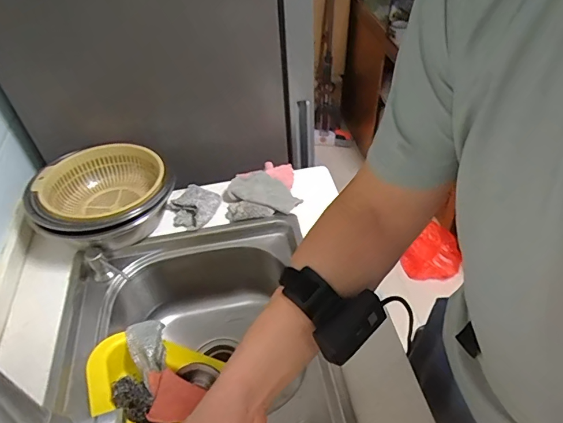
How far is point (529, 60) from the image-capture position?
22.4 centimetres

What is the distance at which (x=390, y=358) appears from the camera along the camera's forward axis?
1.868ft

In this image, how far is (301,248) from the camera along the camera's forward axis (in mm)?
433

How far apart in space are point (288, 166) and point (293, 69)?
0.626 ft

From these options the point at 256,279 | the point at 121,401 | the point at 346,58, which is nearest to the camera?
the point at 121,401

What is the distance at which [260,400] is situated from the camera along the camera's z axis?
1.236 feet

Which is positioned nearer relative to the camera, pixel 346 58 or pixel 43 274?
pixel 43 274

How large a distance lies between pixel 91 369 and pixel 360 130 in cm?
184.9

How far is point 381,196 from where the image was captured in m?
0.409

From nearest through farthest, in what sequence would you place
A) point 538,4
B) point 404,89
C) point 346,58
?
1. point 538,4
2. point 404,89
3. point 346,58

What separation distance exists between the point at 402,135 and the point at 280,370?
0.233 m

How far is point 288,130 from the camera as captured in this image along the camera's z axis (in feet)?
2.969

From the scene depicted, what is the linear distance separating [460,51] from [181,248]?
603mm

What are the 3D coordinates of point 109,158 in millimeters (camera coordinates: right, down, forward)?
(-336, -103, 823)

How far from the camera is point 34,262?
74.4 centimetres

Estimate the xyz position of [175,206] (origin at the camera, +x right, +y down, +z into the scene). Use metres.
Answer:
(-0.199, -0.010, 0.796)

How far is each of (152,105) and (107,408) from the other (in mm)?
813

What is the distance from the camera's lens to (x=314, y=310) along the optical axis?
0.394 metres

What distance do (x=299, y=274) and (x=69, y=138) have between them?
0.845 meters

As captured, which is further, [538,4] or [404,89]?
[404,89]

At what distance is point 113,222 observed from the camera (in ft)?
2.196

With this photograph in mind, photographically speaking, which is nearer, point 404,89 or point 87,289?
point 404,89

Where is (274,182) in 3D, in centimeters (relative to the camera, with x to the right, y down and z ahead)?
(-1.4, -5.6, 81.3)
